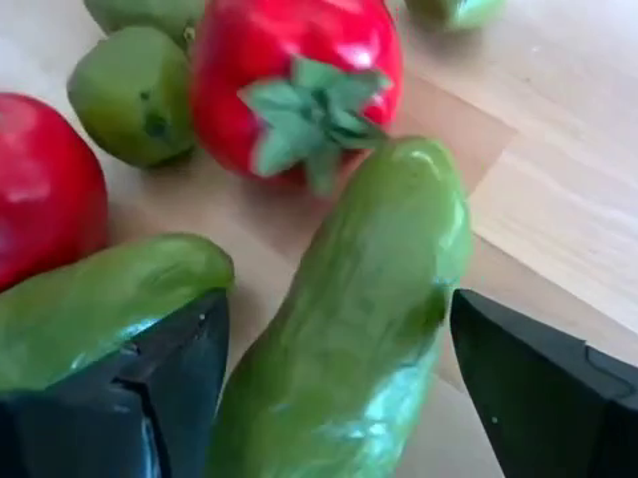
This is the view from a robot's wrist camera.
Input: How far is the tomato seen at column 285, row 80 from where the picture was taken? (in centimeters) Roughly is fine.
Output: 12 centimeters.
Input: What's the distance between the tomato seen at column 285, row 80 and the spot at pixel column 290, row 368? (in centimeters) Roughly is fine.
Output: 8 centimeters.
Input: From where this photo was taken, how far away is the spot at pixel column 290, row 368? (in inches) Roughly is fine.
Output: 4 inches.
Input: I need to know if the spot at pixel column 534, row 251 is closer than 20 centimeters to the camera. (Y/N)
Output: Y.
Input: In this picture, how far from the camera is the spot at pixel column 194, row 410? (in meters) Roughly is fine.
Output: 0.07 meters.
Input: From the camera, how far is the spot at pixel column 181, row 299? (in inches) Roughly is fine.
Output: 5 inches.
